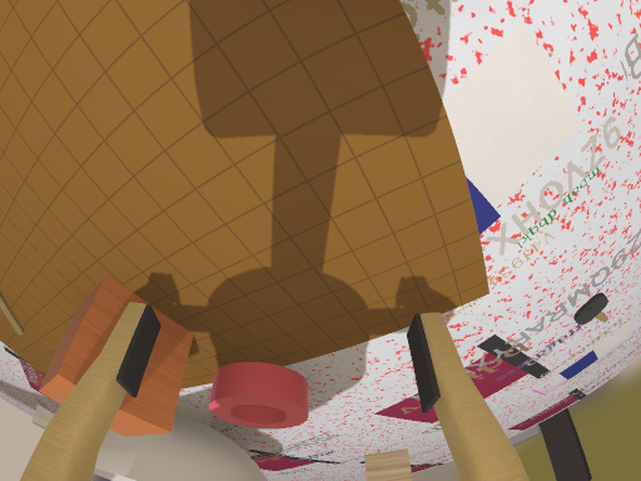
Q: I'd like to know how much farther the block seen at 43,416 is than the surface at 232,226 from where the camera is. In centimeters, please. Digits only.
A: 16.2
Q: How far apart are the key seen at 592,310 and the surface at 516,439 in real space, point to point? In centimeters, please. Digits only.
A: 228.0
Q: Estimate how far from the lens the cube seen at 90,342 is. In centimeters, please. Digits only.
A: 8.5
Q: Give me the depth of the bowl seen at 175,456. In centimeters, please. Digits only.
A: 14.8
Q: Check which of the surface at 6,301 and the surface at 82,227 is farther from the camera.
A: surface at 6,301
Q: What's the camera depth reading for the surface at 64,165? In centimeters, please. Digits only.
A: 7.6
